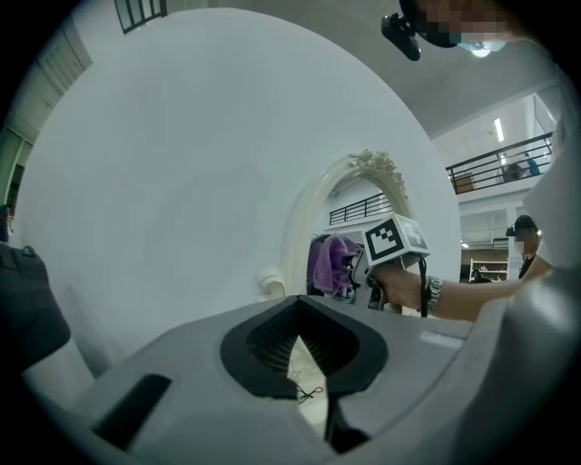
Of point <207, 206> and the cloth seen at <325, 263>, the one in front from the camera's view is point <207, 206>.
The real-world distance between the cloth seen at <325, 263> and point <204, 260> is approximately 0.25 metres.
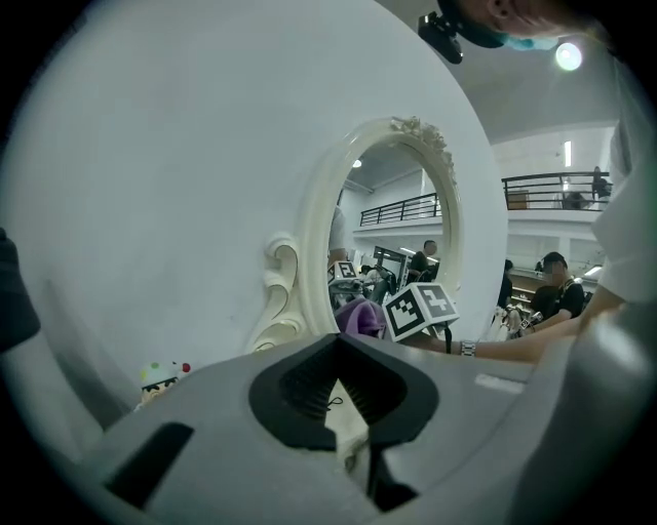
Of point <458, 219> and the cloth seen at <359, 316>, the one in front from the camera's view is the cloth seen at <359, 316>.
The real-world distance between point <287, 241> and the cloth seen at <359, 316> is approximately 0.21 metres.
